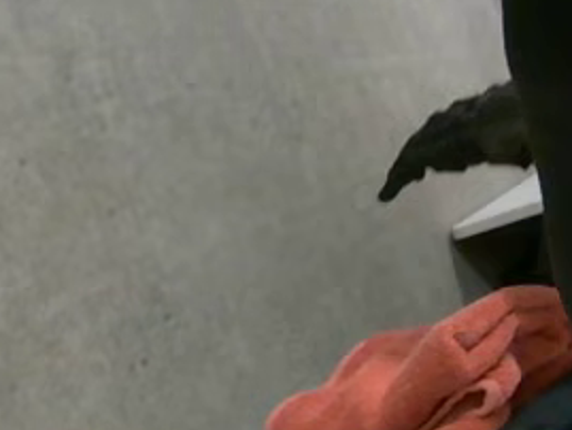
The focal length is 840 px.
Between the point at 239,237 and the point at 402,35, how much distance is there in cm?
91.1

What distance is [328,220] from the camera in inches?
54.80

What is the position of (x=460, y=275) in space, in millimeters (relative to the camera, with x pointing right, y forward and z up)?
(354, 1777, -128)

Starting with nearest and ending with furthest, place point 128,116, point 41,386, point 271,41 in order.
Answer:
point 41,386, point 128,116, point 271,41

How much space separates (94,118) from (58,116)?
0.060 m

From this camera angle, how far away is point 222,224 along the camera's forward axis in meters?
1.143

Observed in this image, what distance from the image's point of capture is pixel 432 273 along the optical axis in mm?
1660

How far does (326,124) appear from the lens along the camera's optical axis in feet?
4.877

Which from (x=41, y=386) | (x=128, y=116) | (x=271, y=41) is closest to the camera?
(x=41, y=386)

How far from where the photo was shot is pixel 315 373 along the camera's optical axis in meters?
1.227

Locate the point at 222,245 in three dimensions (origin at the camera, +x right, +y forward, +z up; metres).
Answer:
(-0.089, 1.128, -0.042)

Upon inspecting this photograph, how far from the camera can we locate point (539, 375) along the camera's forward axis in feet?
1.975

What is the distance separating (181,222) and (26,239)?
261 mm

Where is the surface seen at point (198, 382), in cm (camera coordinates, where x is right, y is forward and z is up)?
(-10.8, 100.6, -20.4)

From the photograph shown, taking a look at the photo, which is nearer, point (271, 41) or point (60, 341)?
point (60, 341)

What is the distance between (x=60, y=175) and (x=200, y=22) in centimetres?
43.2

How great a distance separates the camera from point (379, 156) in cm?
162.6

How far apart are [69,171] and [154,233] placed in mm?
142

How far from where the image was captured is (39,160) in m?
0.902

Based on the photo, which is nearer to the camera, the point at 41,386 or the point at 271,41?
the point at 41,386

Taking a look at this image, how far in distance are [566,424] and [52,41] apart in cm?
71.1

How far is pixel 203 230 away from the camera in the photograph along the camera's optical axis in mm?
1108
